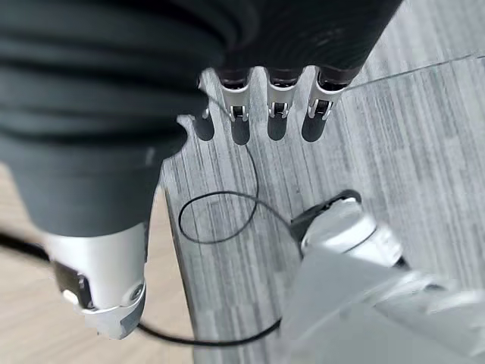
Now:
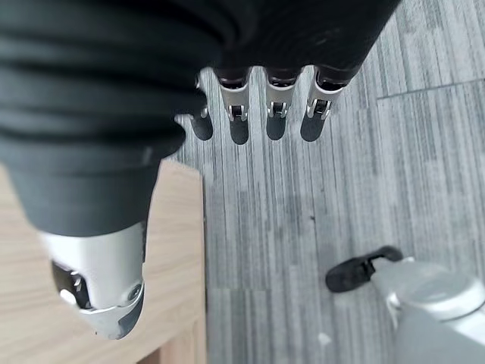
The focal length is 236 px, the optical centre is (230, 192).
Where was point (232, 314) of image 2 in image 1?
[219, 336]
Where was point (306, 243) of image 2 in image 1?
[288, 248]
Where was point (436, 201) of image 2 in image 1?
[408, 189]
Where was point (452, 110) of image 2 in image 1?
[413, 97]
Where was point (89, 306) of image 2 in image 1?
on the gripper
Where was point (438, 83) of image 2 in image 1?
[396, 71]
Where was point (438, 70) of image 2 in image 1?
[395, 58]
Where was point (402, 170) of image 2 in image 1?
[372, 161]
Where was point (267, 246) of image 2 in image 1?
[248, 256]
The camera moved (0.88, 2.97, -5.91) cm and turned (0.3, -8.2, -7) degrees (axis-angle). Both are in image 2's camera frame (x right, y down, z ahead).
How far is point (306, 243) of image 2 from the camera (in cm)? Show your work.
In image 1: (288, 248)
Lens distortion: small
Without the rotation = (288, 248) rotated by (-0.3, 8.2, 7) degrees = (318, 261)
Disparity in y = 261 - 243 = 18 px
Pixels from centre = 261 - 192 = 69 px
Depth = (focal length · move down - pixels from centre · move ahead) / disparity = (236 · 2.97 - 69 · (-5.91)) / 18 = (700.92 - (-407.79)) / 18 = 1108.71 / 18 = 61.6 cm
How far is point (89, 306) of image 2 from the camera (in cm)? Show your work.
In image 1: it moves with the camera, so can't triangulate
Depth by eye ≈ 8.3 cm
